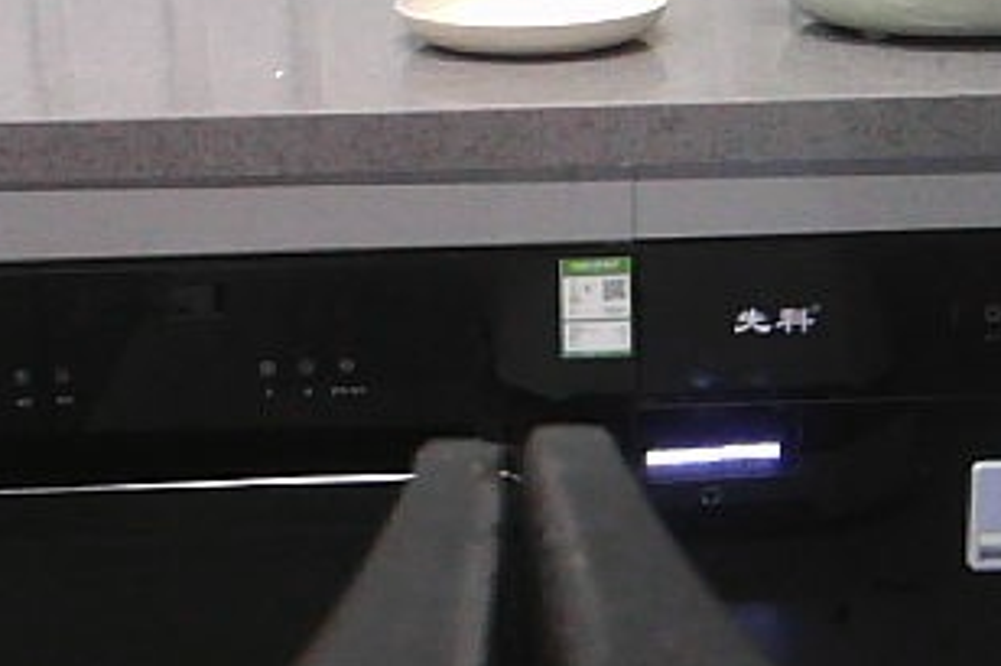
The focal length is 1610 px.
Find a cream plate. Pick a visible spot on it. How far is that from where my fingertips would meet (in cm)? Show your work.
Where the fingertips would meet: pixel (509, 540), depth ≈ 12.0 cm
Cream plate: pixel (482, 27), depth ≈ 105.6 cm
Ahead = object depth - fingertip depth = 105.6 - 12.0 = 93.6 cm
Right of the fingertips ≈ -1.6 cm
Down from the fingertips ≈ -10.2 cm
Total distance = √(ahead² + right² + down²) = √(93.6² + (-1.6)² + (-10.2)²) = 94.2 cm
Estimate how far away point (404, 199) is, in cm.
96.4
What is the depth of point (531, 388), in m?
0.997
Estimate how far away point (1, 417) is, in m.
0.993
